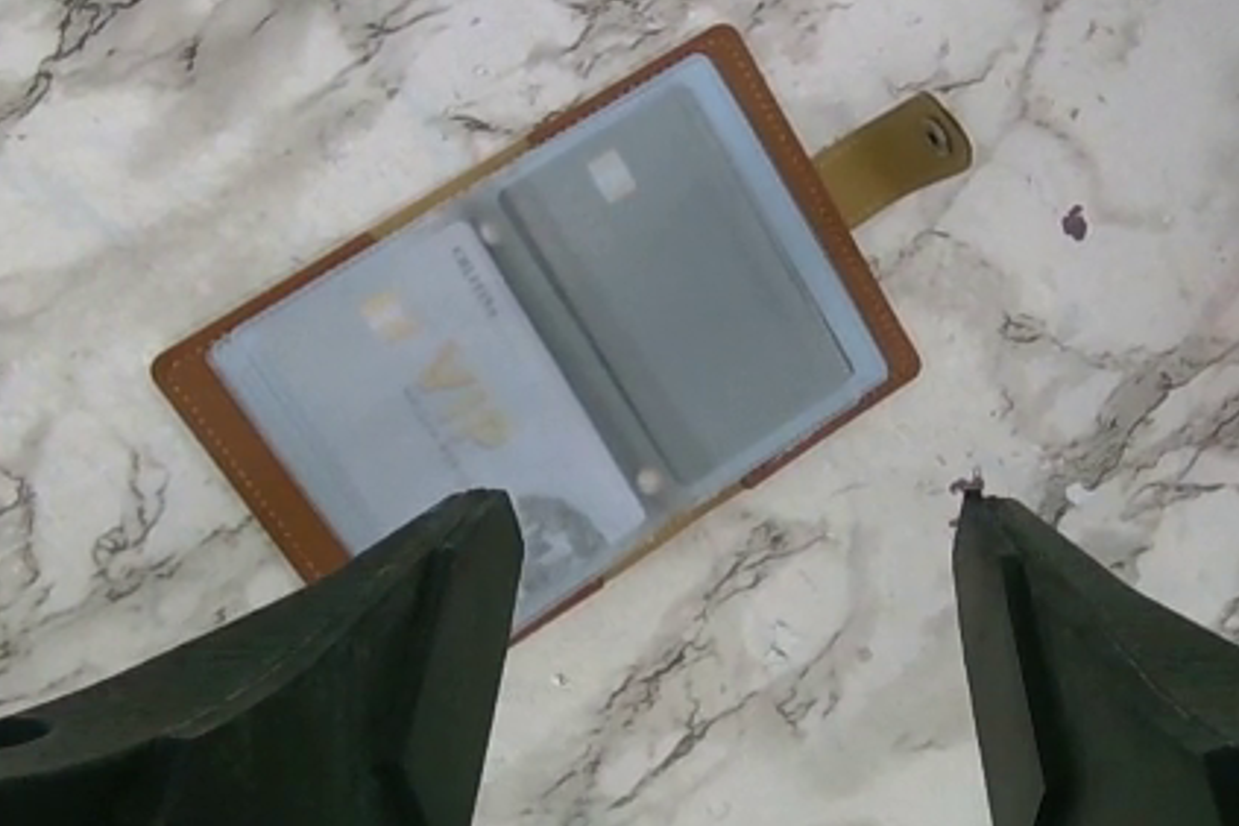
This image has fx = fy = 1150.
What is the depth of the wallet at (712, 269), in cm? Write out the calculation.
Actual size ≈ 18.9 cm
Endpoints: (273, 535), (957, 122)
Size in pixels = √((957 − 273)² + (535 − 122)²) = 799 px
Distance from the camera = focal length × actual size / size in pixels = 1150 × 18.9 / 799 = 27.2 cm
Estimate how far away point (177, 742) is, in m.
0.070
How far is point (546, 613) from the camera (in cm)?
28.1
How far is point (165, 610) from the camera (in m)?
0.269
